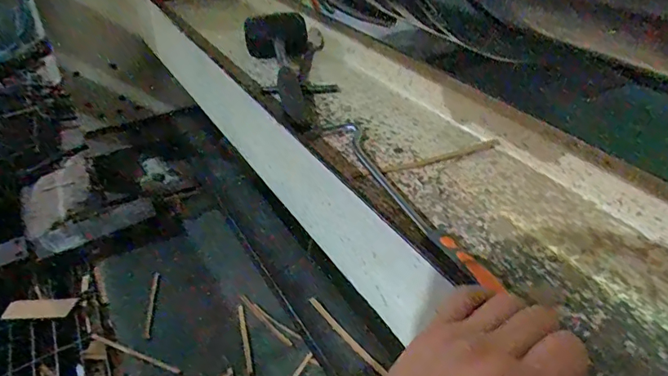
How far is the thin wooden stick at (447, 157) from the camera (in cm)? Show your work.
Edges: (383, 172), (498, 142)
Physical span ≈ 12.5 cm
Span in pixels = √((498 − 383)² + (172 − 142)²) = 119 px
Focal length ≈ 490 px
Distance from the camera = focal length × physical span ÷ span in pixels = 490 × 12.5 ÷ 119 = 51.5 cm
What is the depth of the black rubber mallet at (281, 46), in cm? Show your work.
Edges: (289, 12), (296, 129)
Physical span ≈ 15.9 cm
Span in pixels = √((296 − 289)² + (129 − 12)²) = 117 px
Distance from the camera = focal length × physical span ÷ span in pixels = 490 × 15.9 ÷ 117 = 66.6 cm
